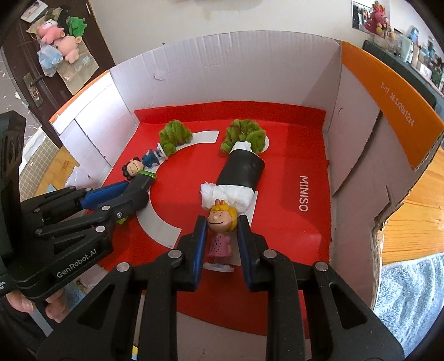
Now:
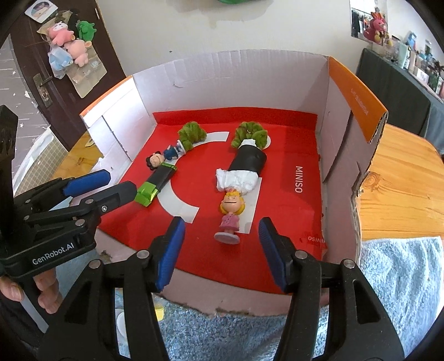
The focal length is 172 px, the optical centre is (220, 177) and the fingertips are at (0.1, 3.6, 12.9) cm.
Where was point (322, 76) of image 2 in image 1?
[332, 64]
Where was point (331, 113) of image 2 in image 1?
[344, 111]
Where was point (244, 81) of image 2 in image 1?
[237, 70]
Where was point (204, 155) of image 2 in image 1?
[189, 160]
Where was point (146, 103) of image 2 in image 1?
[126, 99]
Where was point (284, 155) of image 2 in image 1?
[286, 160]
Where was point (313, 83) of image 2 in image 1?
[322, 72]
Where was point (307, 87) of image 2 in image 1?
[314, 77]
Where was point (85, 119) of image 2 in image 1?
[55, 126]
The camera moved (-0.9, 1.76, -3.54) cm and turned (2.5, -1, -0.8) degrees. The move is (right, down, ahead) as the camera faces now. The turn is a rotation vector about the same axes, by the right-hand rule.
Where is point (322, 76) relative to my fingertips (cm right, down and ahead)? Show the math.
Match in image 1: (332, 64)
Lens distortion: too large to triangulate
Estimated depth ≈ 14.0 cm
Right of the camera ≈ 11.1 cm
Down from the camera ≈ -11.1 cm
Offset = (right, down, depth) - fingertips = (11.1, -11.1, 14.0) - (0.1, 3.6, 12.9) = (11.0, -14.7, 1.1) cm
Would closing now pinch that exact spot? no
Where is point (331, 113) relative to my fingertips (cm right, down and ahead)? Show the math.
Match in image 1: (344, 111)
Lens distortion: too large to triangulate
Estimated depth ≈ 14.6 cm
Right of the camera ≈ 11.8 cm
Down from the camera ≈ -6.7 cm
Offset = (right, down, depth) - fingertips = (11.8, -6.7, 14.6) - (0.1, 3.6, 12.9) = (11.7, -10.3, 1.7) cm
Would closing now pinch that exact spot? no
